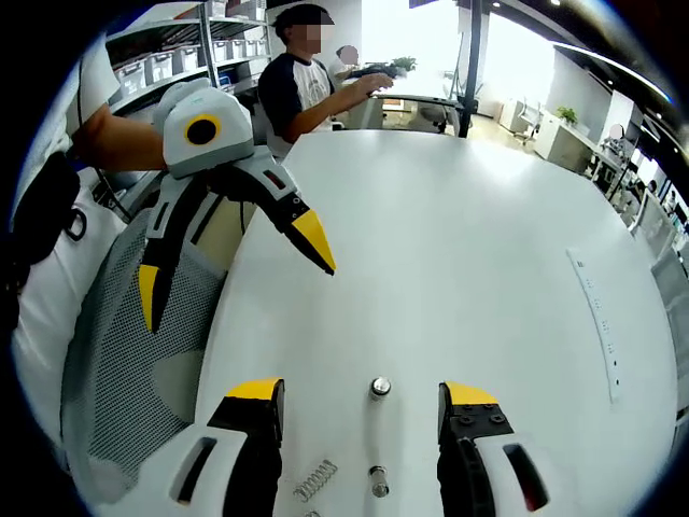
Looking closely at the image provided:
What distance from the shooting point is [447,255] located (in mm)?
287

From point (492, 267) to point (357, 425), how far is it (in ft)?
0.84

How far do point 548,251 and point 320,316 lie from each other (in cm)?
38.4

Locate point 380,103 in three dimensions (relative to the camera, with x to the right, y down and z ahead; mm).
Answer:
(233, -1529, 1609)

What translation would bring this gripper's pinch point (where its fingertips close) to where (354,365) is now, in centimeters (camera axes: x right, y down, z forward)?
(-0.4, 2.7, 8.8)

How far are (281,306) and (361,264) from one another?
0.11 meters

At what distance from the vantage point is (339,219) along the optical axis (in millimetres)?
333

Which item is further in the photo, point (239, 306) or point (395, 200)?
point (395, 200)

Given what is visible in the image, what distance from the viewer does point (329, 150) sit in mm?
478

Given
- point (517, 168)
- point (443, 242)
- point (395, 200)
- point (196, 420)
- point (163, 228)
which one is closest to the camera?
point (163, 228)

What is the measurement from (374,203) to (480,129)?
363.8 cm

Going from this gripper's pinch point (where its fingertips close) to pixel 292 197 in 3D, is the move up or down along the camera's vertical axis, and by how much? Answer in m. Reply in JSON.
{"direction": "up", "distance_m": 0.121}

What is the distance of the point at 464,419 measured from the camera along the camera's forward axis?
0.10 metres

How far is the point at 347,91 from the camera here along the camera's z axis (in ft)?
1.74

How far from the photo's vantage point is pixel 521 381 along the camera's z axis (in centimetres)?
18.5

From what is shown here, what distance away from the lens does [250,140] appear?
0.474ft

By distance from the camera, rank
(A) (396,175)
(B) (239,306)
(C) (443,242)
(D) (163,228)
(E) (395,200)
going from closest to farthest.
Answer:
1. (D) (163,228)
2. (B) (239,306)
3. (C) (443,242)
4. (E) (395,200)
5. (A) (396,175)

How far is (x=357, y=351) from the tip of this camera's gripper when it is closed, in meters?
0.10

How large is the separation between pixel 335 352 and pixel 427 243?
187 mm

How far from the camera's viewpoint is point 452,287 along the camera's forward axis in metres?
0.26

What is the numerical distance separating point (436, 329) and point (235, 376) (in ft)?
0.74

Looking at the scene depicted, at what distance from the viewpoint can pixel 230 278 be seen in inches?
11.00

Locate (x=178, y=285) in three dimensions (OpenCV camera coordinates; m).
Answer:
(-0.224, 0.013, 0.228)

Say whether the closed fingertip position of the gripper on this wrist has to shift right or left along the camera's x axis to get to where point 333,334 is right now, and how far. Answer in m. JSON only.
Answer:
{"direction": "left", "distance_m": 0.026}

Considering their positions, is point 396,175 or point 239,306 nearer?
point 239,306

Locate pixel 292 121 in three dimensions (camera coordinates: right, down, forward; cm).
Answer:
(-20.5, -51.0, 61.0)

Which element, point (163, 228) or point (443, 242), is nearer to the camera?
point (163, 228)
